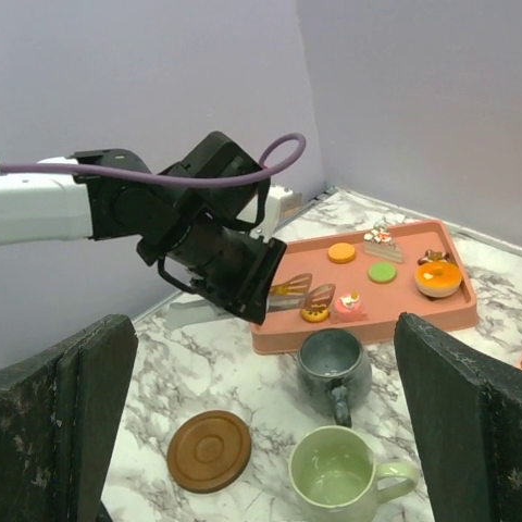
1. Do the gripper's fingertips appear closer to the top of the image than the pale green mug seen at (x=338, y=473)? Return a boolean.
True
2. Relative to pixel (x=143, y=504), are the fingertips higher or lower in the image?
Higher
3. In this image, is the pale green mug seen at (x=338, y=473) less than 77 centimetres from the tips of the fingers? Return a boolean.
True
